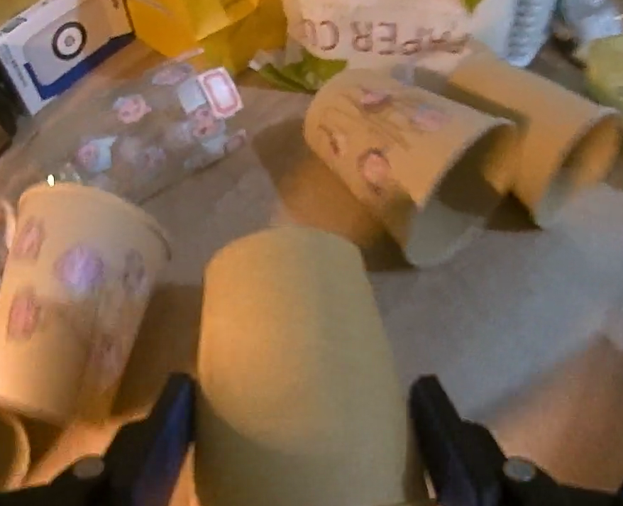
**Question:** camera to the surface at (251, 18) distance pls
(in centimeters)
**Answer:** 25.8

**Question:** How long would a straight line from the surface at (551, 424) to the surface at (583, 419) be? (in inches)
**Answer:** 0.7

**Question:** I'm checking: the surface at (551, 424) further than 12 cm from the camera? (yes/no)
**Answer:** Yes.

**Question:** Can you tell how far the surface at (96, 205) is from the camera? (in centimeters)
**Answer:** 14.5

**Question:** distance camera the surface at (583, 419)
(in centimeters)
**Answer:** 15.5

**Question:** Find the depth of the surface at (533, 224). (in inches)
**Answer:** 8.3

